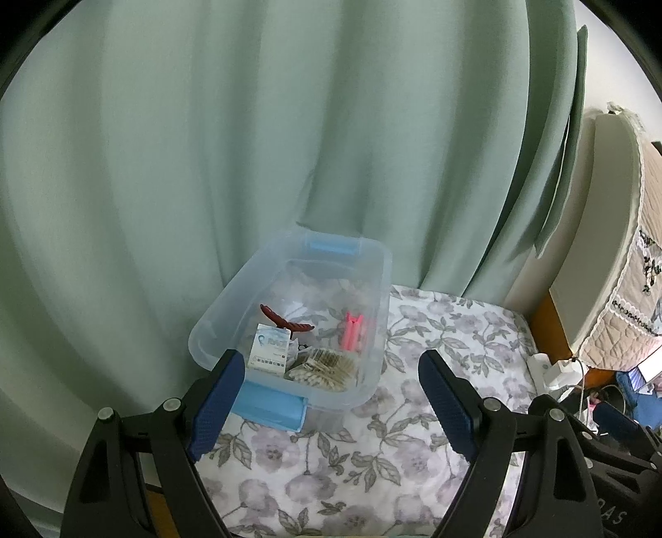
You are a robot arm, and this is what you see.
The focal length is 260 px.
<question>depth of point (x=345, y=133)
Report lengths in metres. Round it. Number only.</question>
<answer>0.38</answer>
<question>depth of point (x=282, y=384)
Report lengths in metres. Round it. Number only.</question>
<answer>0.23</answer>
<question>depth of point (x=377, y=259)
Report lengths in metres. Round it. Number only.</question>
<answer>0.43</answer>
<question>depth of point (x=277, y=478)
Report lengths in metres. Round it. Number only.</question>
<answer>0.27</answer>
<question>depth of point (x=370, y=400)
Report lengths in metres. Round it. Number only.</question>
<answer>0.38</answer>
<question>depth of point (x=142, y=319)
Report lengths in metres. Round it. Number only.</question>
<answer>0.33</answer>
